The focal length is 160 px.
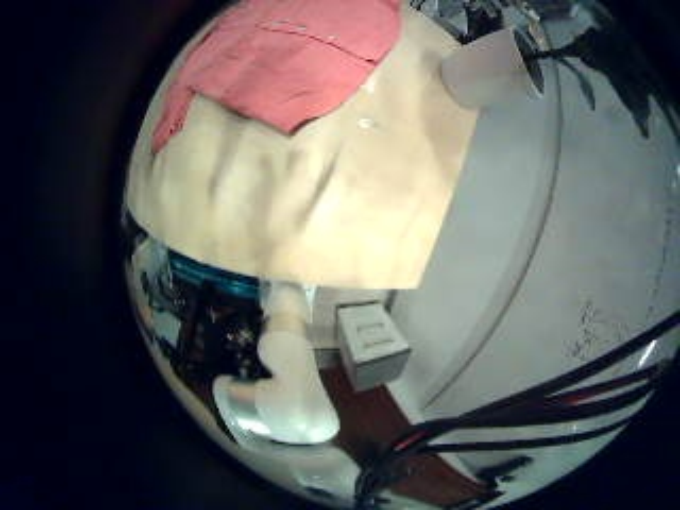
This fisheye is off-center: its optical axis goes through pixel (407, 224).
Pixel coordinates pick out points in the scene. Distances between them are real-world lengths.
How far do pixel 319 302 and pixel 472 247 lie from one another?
116.1 centimetres

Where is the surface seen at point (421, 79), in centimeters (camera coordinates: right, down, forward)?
(3.1, -33.4, 28.6)

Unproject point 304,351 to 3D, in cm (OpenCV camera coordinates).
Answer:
(-15.4, 19.0, 16.8)

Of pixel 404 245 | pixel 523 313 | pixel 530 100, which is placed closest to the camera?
pixel 404 245

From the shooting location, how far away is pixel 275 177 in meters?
0.214

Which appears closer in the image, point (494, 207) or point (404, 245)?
point (404, 245)

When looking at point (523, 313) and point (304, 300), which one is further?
point (523, 313)

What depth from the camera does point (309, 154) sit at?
23.3 centimetres

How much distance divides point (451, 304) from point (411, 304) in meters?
0.377

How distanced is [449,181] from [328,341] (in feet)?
5.470

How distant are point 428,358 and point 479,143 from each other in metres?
1.444

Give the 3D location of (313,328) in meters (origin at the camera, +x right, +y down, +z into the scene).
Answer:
(-0.805, 0.882, 1.073)

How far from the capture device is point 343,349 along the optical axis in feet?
3.019

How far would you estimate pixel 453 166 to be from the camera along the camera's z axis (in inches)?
15.85

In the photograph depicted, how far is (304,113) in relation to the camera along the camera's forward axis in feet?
0.655

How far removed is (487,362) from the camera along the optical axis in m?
0.588

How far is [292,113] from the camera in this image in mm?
188

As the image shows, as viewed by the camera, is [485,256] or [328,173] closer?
[328,173]

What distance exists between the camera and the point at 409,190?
356 mm

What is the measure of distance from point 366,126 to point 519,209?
2.356 ft

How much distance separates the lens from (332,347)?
3.994 ft

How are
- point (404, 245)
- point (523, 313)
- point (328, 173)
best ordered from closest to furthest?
point (328, 173) → point (404, 245) → point (523, 313)

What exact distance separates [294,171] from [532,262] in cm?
84.2
